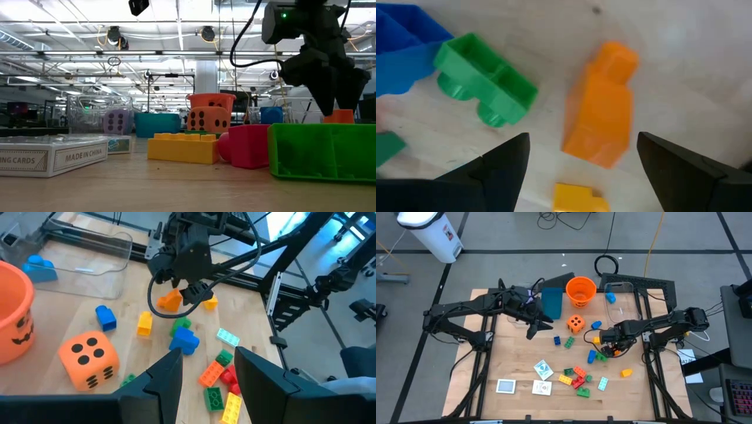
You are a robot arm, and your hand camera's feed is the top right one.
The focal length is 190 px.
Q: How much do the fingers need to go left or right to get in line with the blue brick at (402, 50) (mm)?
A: Just about 100 millimeters left.
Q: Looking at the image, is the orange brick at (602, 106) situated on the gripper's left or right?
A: Should be right.
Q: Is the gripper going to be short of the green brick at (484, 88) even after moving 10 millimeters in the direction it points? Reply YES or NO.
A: YES
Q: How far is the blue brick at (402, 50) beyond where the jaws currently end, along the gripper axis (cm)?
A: About 1.2 centimeters along the axis.
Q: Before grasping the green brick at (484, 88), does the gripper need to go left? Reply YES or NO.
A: YES
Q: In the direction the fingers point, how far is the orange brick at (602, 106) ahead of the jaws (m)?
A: Around 0.009 meters forward.
